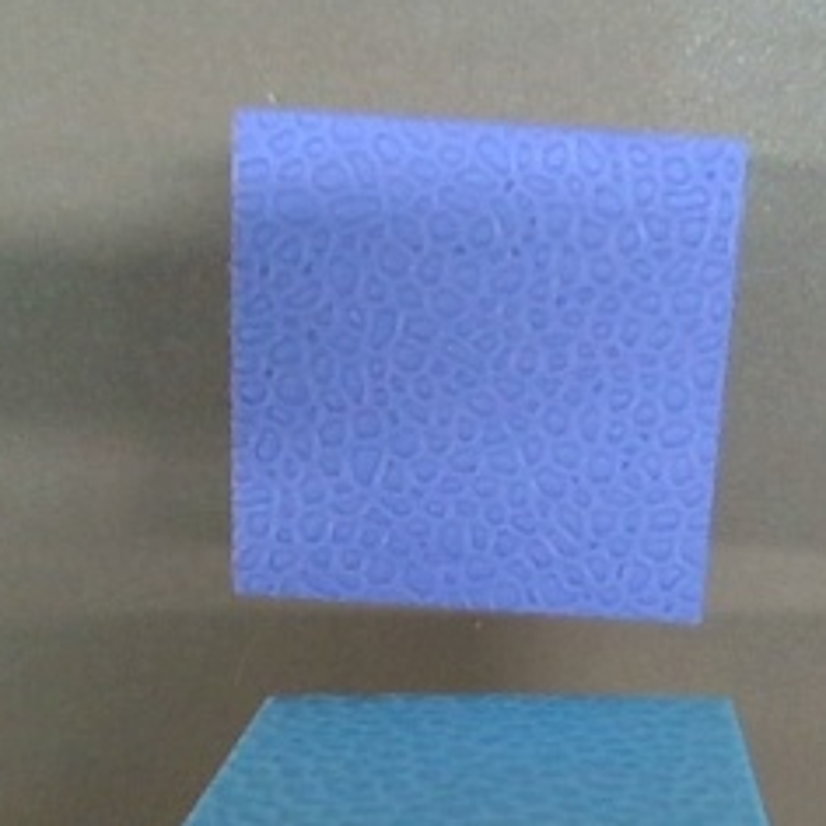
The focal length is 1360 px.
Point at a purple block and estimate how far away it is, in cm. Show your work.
Position in the image: (481, 313)
Edge pixels: (232, 351), (721, 381)
Span in pixels = √((721 − 232)² + (381 − 351)²) = 490 px
Actual span ≈ 5.8 cm
Depth = focal length × actual span ÷ span in pixels = 1360 × 5.8 ÷ 490 = 16.1 cm
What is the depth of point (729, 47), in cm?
20.5
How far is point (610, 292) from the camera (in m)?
0.156
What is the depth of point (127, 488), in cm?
22.6
